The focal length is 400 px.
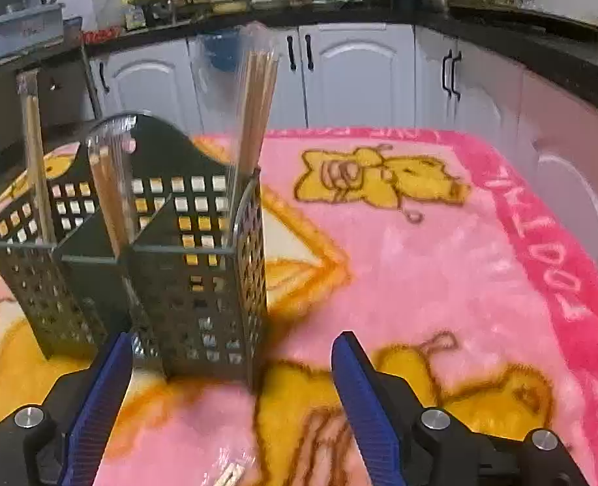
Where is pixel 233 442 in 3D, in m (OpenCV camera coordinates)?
(-0.035, 0.118, 0.214)

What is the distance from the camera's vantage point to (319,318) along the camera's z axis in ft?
0.976

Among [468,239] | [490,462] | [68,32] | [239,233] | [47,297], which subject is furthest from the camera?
[68,32]

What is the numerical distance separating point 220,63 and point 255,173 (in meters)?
1.205

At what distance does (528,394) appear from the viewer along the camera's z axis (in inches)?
8.72

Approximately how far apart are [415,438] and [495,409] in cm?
18.8

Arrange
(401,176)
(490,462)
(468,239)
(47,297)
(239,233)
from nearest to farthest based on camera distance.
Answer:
(490,462), (239,233), (47,297), (468,239), (401,176)

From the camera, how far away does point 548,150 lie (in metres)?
0.489

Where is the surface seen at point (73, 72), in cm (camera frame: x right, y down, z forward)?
(-88.9, -70.5, 132.9)

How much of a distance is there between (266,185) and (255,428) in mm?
316

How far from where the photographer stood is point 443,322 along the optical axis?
0.939 ft

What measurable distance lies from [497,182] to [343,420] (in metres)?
0.370

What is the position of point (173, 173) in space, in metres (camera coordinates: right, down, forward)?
(-0.080, -0.045, 0.248)

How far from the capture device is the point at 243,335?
0.734ft

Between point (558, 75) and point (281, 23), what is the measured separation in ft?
3.526

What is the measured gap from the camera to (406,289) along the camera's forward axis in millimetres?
319

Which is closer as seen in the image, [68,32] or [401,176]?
[401,176]

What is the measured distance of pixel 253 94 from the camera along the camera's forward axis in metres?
0.202

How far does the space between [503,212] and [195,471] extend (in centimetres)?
37.8

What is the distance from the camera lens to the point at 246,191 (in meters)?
0.215

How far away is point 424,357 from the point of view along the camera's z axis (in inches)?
10.23

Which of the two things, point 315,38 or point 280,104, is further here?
point 280,104

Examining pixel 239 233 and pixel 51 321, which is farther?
pixel 51 321
